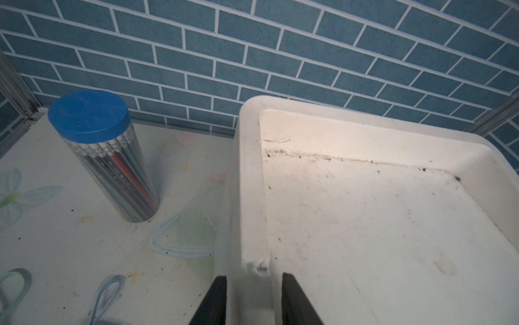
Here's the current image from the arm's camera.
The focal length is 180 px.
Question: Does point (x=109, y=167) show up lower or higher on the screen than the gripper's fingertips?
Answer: higher

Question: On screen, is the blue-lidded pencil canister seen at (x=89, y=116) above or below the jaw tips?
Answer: above

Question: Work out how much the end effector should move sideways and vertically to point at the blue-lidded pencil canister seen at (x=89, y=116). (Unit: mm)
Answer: left by 171 and up by 53

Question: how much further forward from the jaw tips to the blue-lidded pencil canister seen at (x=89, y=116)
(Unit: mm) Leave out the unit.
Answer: 132

